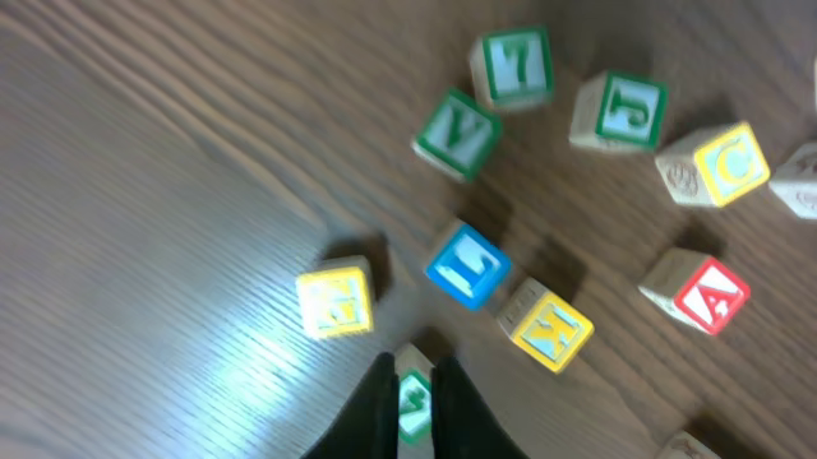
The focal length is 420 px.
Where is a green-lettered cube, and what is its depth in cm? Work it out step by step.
Position in the image: (619, 110)
Edges: (576, 105), (661, 122)
Size in the image = √((661 − 576)² + (122 − 105)²) = 87 px
True size ≈ 3.9 cm
Depth = focal length × true size / size in the image = 420 × 3.9 / 87 = 18.8 cm
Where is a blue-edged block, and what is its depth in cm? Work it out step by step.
Position in the image: (469, 267)
Edges: (439, 243), (496, 289)
Size in the image = √((496 − 439)² + (289 − 243)²) = 73 px
True size ≈ 3.4 cm
Depth = focal length × true size / size in the image = 420 × 3.4 / 73 = 19.6 cm
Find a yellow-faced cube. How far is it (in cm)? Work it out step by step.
Position in the image: (336, 295)
Edges: (300, 303), (372, 292)
Size in the image = √((372 − 300)² + (303 − 292)²) = 73 px
True size ≈ 3.4 cm
Depth = focal length × true size / size in the image = 420 × 3.4 / 73 = 19.6 cm
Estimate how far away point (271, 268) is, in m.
0.221
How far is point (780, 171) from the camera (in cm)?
22.1
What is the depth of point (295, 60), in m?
0.210
